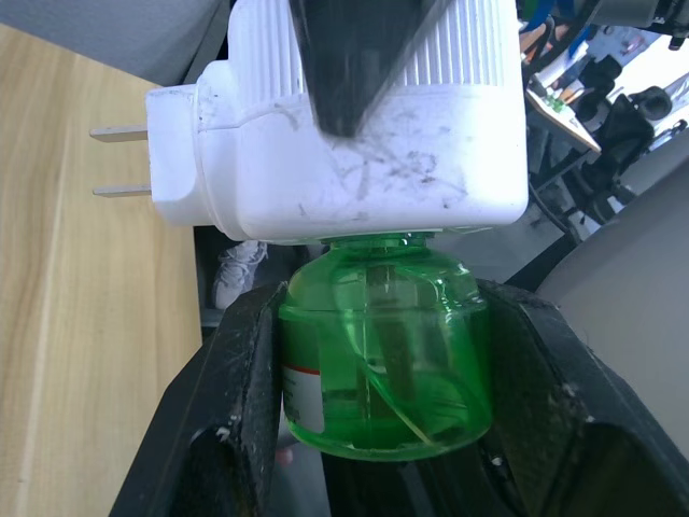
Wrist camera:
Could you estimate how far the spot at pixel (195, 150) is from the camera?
0.077 m.
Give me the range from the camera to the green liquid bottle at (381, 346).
0.074 m.
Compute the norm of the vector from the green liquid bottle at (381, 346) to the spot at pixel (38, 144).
0.363 m.
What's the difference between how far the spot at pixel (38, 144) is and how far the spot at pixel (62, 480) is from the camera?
0.098 m.
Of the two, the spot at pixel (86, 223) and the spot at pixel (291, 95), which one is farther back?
The spot at pixel (86, 223).
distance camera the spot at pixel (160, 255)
0.338 m.
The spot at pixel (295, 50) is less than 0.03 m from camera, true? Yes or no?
No.
